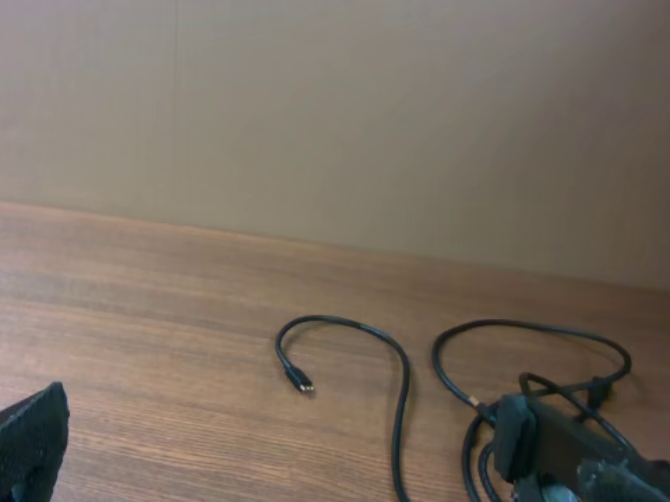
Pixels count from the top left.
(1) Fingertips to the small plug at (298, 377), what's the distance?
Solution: 29.1 centimetres
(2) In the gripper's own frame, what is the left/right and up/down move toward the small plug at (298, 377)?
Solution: right: 0.6 centimetres; down: 18.2 centimetres
